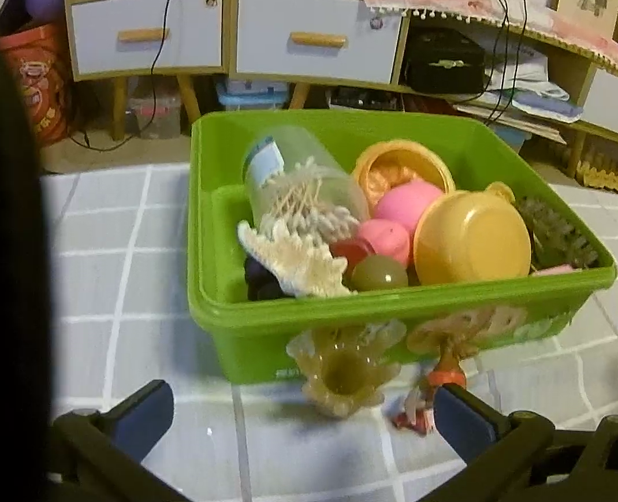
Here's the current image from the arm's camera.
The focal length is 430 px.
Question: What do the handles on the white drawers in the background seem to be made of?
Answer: Light-coloured wood

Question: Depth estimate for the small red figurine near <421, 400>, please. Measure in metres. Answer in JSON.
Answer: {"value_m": 0.199}

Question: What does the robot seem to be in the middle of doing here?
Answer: Sorting small items into or out of a bin

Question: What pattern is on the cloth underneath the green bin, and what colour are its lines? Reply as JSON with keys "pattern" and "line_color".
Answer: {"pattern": "grid of checks", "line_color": "white"}

